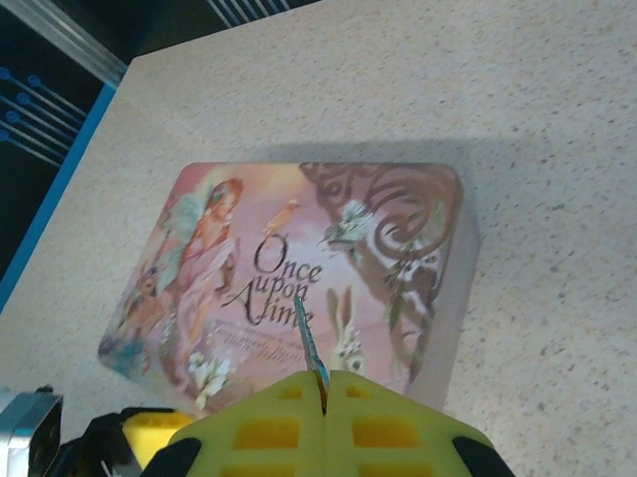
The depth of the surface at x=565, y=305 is 245 mm.
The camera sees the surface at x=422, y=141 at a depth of 347 mm.
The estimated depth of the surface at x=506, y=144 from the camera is 307 mm.
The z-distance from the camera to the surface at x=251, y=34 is 562 mm.
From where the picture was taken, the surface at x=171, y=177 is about 518 mm away.
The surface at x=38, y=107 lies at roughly 697 mm from the camera.
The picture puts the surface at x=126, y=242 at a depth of 511 mm.
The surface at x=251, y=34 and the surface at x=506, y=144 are 406 mm apart.
